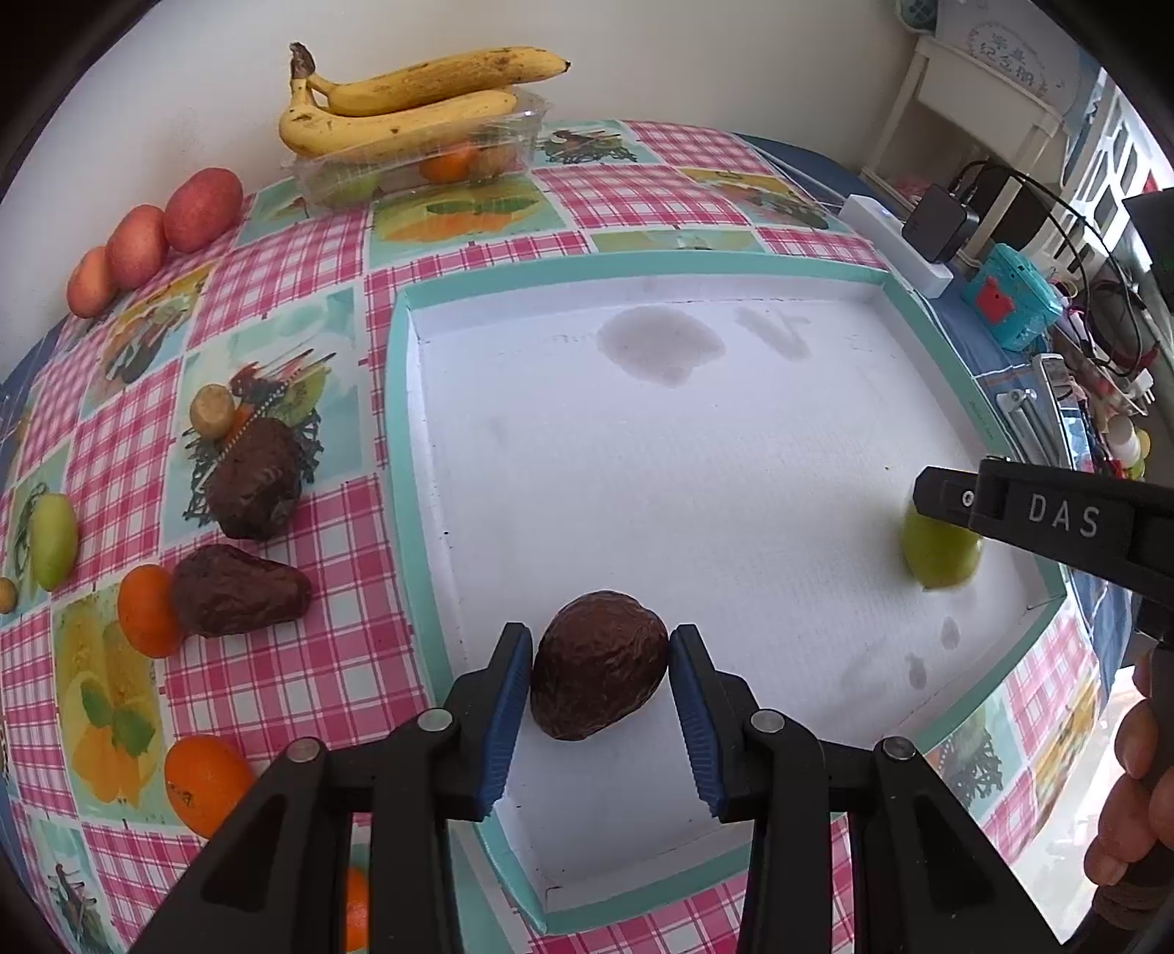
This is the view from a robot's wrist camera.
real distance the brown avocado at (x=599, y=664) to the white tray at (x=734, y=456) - 4.1 inches
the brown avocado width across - 1.3 inches
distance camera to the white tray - 6.9 inches
